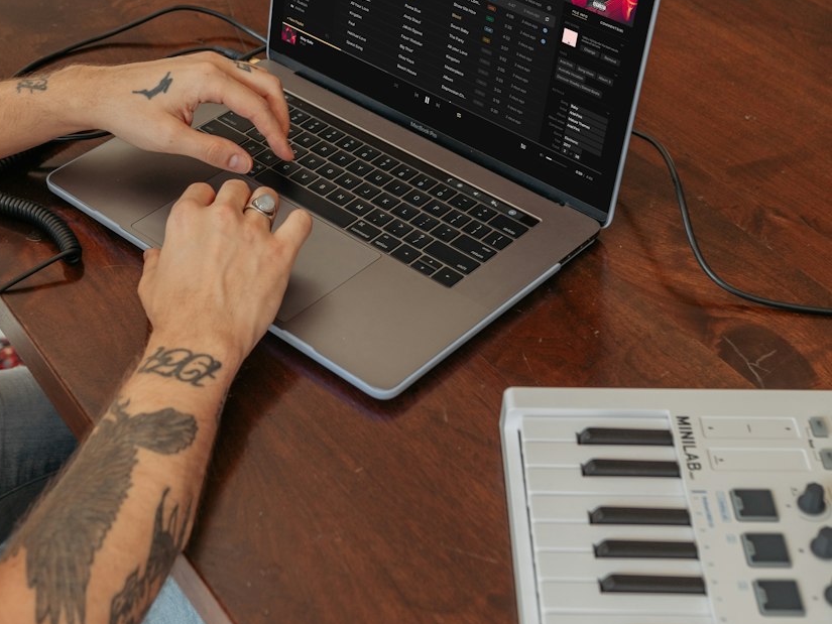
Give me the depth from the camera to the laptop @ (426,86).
About 1.533m.
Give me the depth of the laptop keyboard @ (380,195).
About 1.498m.
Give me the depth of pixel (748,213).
About 1.500m.
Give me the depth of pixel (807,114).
About 1.592m.
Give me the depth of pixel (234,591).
About 1.257m.
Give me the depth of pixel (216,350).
About 1.360m.
